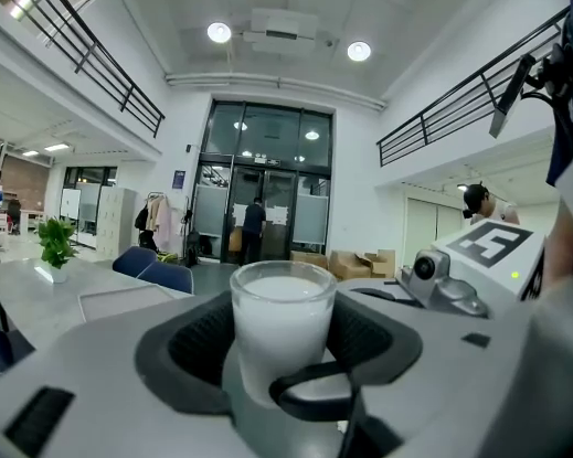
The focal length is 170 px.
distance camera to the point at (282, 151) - 420 centimeters
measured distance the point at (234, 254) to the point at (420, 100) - 578 centimeters
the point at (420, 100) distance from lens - 252 centimeters
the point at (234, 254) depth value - 410 centimeters
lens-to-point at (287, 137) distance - 421 centimeters
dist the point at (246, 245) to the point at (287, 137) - 315 centimeters
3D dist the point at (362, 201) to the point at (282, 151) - 254 centimeters
